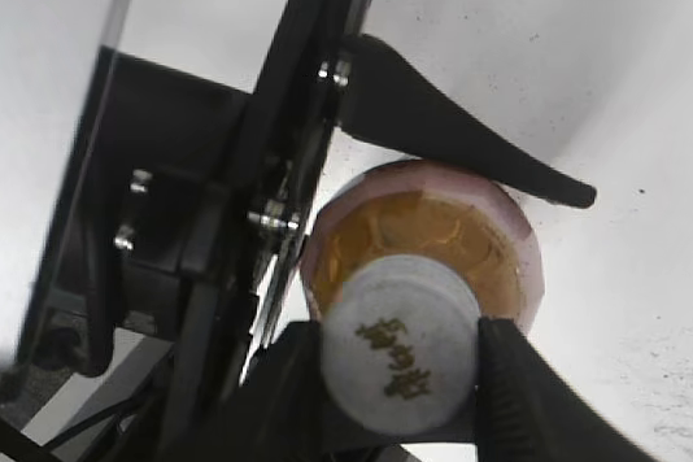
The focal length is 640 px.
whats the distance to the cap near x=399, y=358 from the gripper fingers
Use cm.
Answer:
1.6 cm.
